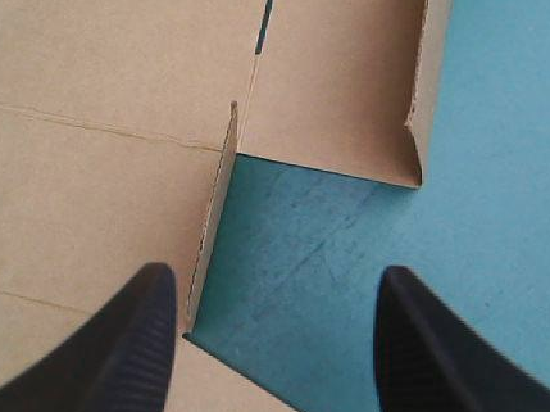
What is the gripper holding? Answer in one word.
Nothing
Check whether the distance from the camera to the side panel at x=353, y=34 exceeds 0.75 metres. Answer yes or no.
No
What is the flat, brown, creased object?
Unfolded cardboard box
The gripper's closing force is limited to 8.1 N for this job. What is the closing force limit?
8.1 N
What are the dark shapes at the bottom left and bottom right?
Gripper fingers
